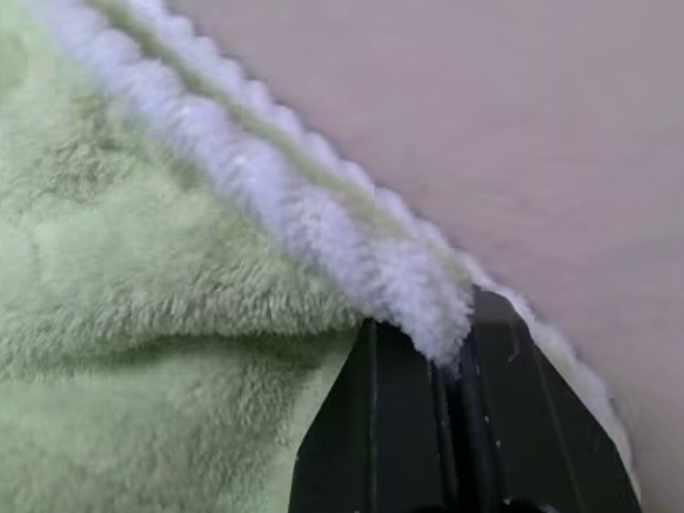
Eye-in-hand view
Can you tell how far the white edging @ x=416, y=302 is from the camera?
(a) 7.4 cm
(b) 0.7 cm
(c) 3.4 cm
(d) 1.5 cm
a
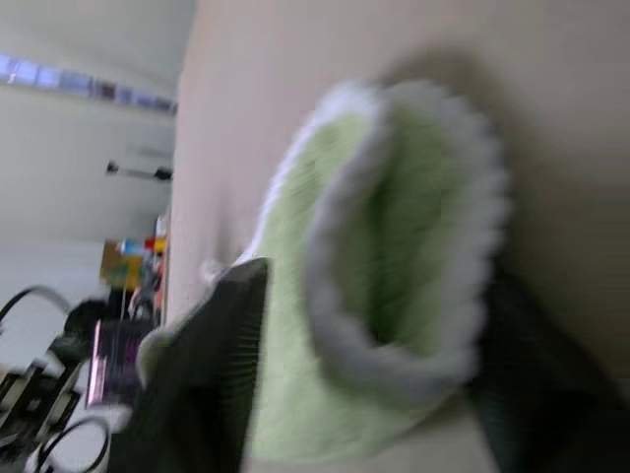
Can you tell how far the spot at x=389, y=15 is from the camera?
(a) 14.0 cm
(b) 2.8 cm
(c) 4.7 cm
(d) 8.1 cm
a
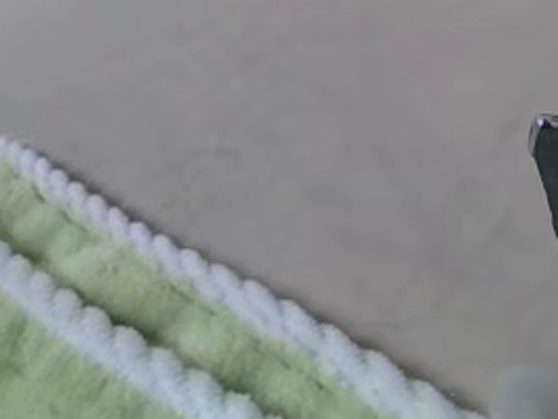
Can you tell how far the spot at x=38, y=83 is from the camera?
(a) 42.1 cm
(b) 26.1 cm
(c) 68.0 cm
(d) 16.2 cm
b
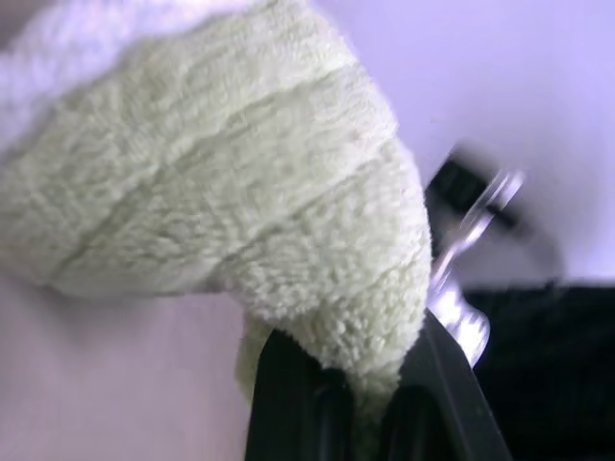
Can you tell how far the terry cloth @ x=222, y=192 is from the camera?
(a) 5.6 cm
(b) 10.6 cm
a
